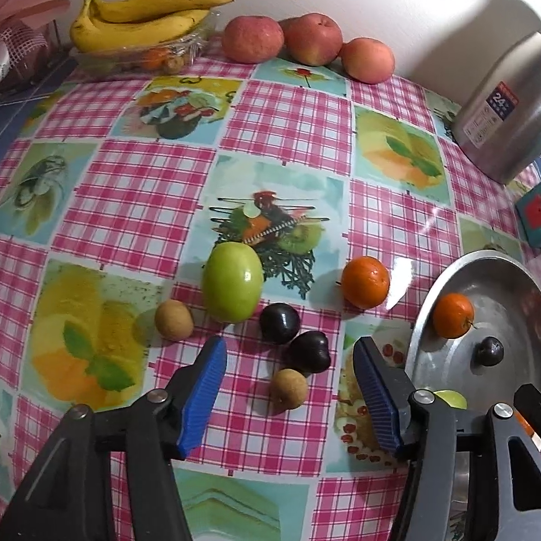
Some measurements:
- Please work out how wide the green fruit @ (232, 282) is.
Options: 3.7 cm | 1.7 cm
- 3.7 cm
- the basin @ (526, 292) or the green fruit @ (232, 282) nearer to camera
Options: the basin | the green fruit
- the green fruit
